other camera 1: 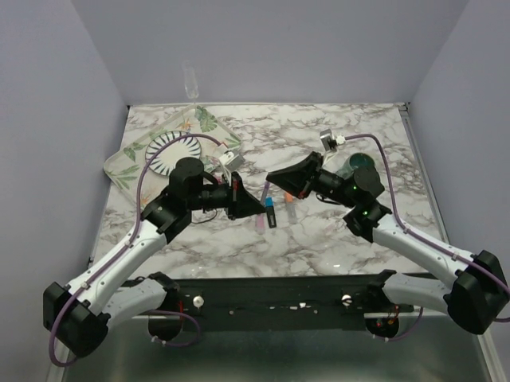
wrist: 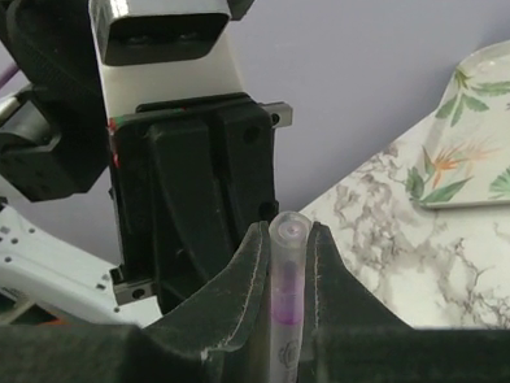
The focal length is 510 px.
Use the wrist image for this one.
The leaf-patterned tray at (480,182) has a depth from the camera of fifty-six centimetres.
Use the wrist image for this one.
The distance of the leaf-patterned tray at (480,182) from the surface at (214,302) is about fifty-three centimetres.
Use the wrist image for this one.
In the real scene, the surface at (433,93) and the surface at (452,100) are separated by five centimetres, point to point.
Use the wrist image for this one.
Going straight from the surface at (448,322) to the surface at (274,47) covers forty-two centimetres.
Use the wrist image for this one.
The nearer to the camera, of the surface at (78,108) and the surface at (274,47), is the surface at (78,108).
